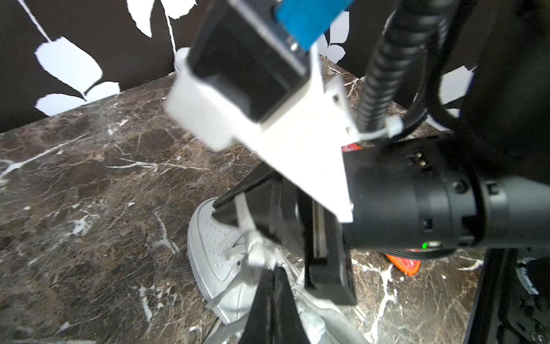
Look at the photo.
From this vantage point, how far off is pixel (284,300)? [centimetres]
7.2
From this vantage point, how far off is pixel (403,195)? [centimetres]
9.1
From this vantage point, how far off is pixel (143,61)? [centimetres]
43.5
From this vantage point, how far off is pixel (271,313)? [centimetres]
6.8
From this vantage point, how far off is pixel (465,207)? [centimetres]
8.4
From this vantage point, how far off is pixel (300,115)? [centimetres]
6.7
